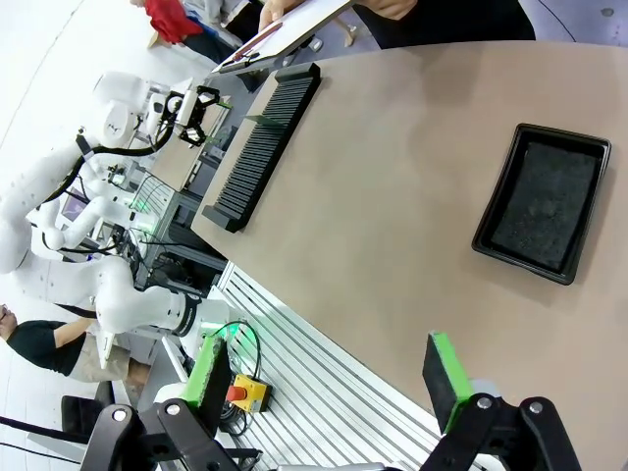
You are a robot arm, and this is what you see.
how far past the surface at column 551, row 287 is the surface at column 334, row 139, depth-wise 0.384m
need distance the surface at column 551, row 287 to the tray at column 545, row 201 0.106m
Any idea how far the surface at column 173, row 265 is from the surface at column 401, row 49? 2.321m
Which has more distance from the camera: the tray at column 545, row 201 or the surface at column 401, row 49? the surface at column 401, row 49
Ranking the surface at column 310, row 228 and the surface at column 173, row 265 by distance from the camera, which comes out farther? the surface at column 173, row 265
please estimate depth for the surface at column 190, row 299 0.960m
depth of the surface at column 355, row 301 0.543m
